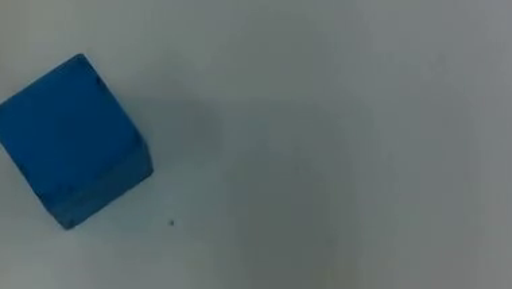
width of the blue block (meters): 0.047
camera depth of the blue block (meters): 0.333
